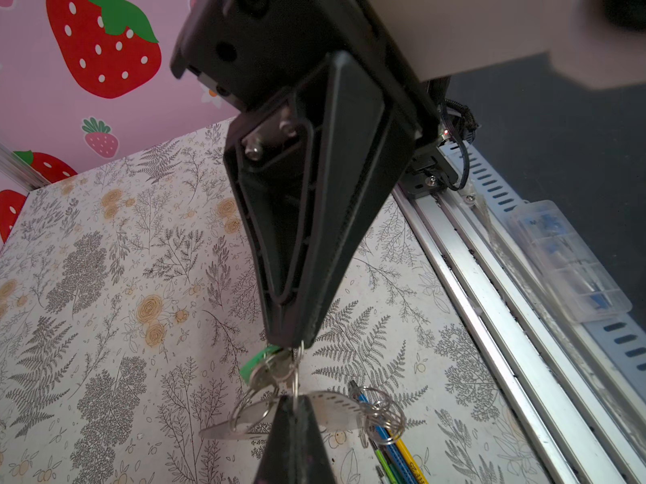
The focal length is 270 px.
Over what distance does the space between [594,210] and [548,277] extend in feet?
0.362

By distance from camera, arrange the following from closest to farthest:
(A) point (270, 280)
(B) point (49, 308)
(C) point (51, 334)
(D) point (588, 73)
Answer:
(D) point (588, 73)
(A) point (270, 280)
(C) point (51, 334)
(B) point (49, 308)

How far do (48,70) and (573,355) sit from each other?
86.5 cm

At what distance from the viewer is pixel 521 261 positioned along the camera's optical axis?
1.044 ft

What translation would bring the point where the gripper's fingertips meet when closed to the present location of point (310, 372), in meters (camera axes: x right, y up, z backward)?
(-0.005, -0.076, -0.193)

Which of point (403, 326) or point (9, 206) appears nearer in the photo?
point (403, 326)

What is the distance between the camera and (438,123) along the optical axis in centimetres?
13.0

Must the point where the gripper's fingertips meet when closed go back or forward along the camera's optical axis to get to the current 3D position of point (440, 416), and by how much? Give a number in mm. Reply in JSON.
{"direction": "forward", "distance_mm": 162}

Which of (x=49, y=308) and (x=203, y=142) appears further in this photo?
(x=203, y=142)

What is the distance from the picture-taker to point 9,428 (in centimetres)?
28.6

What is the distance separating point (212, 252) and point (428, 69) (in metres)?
0.356

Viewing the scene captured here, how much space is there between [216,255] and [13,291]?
14.61 inches

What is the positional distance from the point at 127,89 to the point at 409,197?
0.585 m

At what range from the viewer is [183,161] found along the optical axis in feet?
1.694

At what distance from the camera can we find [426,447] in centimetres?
24.2

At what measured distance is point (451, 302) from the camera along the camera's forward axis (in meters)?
0.315

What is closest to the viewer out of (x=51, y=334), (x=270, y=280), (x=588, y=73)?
(x=588, y=73)

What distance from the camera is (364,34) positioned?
85 millimetres

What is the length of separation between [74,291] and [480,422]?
0.554 m

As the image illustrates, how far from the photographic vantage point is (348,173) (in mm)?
85

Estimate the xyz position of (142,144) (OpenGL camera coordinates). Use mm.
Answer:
(-434, 216, -615)

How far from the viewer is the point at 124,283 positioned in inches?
14.94

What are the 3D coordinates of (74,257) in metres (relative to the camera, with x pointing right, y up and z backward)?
(-0.430, -0.024, -0.424)

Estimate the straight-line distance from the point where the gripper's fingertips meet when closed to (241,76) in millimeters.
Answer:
111

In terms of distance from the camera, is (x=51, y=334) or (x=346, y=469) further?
(x=51, y=334)

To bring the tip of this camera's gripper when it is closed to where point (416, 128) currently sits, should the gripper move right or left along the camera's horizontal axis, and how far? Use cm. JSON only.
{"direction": "right", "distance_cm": 4.4}

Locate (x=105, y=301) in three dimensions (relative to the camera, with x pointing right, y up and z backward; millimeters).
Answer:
(-323, -82, -367)
